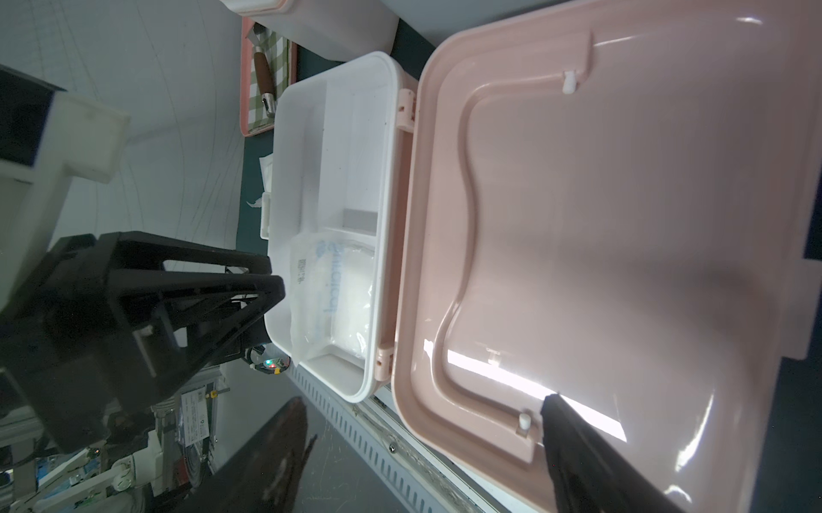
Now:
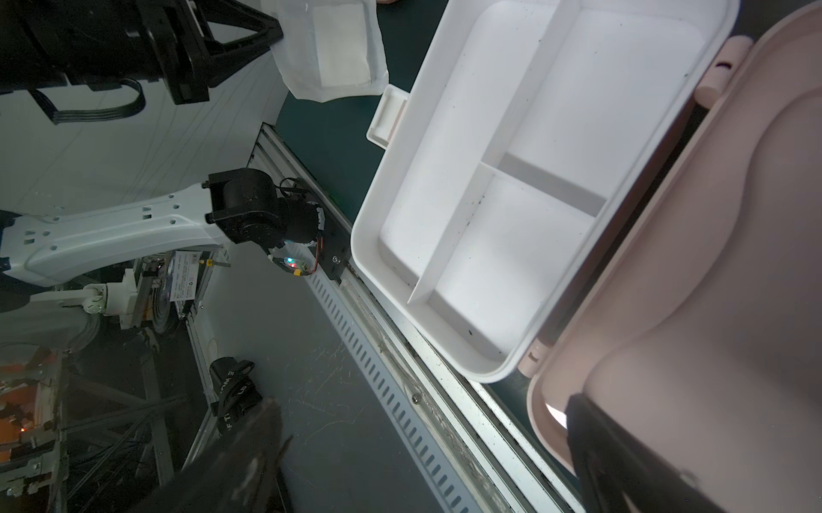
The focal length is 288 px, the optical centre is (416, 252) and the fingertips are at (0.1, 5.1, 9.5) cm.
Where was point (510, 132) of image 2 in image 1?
[340, 194]
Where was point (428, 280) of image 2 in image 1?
[320, 335]
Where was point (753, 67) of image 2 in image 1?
[431, 99]
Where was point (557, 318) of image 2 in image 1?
[384, 321]
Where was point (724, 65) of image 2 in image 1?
[402, 109]
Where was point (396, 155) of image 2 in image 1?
[277, 240]
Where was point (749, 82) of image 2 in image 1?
[433, 108]
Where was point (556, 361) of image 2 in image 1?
[400, 358]
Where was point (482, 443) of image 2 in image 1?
[453, 466]
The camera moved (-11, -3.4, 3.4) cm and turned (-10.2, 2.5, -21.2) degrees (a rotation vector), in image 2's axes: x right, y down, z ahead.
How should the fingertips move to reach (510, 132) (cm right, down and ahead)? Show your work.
Same point in image 1: (340, 194)
Lens distortion: small
Without the rotation = (340, 194) rotated by (10.2, -2.5, 21.2) degrees = (359, 110)
Disparity in x = 359 - 510 = -151 px
Pixels from centre = 359 - 416 = -57 px
Depth = (focal length × move right - pixels from centre × move ahead) / disparity = (288 × (-11) - (-57) × 3.4) / (-151) = (-3168 - (-193.8)) / (-151) = -2974.2 / (-151) = 19.7 cm
Right of the camera ≈ 6.4 cm
Down from the camera ≈ -7.7 cm
From the fingertips = (right, down, depth) - fingertips = (6.4, -7.7, 19.7) - (0.1, 5.1, 9.5) = (6.3, -12.8, 10.2) cm
Would the fingertips close on that exact spot? no
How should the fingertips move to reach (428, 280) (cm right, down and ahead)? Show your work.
Same point in image 1: (320, 335)
Lens distortion: small
Without the rotation = (320, 335) rotated by (10.2, -2.5, 21.2) degrees = (294, 242)
Disparity in x = 294 - 428 = -134 px
Pixels from centre = 294 - 416 = -122 px
Depth = (focal length × move right - pixels from centre × move ahead) / disparity = (288 × (-11) - (-122) × 3.4) / (-134) = (-3168 - (-414.8)) / (-134) = -2753.2 / (-134) = 20.5 cm
Right of the camera = (x - centre x) × depth / focal length = (428 - 416) × 20.5 / 288 = 0.9 cm
Down from the camera = (y - centre y) × depth / focal length = (280 - 252) × 20.5 / 288 = 2.0 cm
From the fingertips = (right, down, depth) - fingertips = (0.9, 2.0, 20.5) - (0.1, 5.1, 9.5) = (0.8, -3.1, 11.0) cm
Would the fingertips close on that exact spot? no
